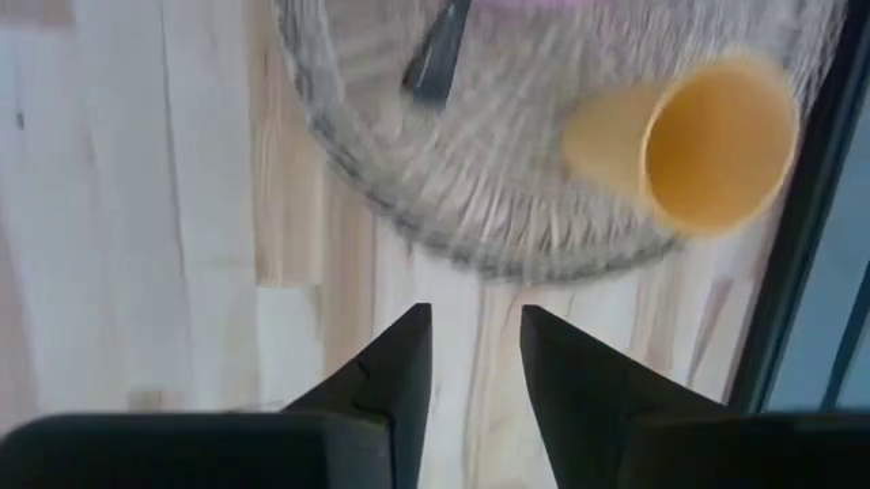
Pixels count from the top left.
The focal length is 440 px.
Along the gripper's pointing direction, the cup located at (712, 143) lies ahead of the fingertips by 15 cm.
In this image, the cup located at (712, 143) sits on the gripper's right.
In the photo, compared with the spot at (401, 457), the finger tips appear higher.
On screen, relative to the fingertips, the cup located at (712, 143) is higher.
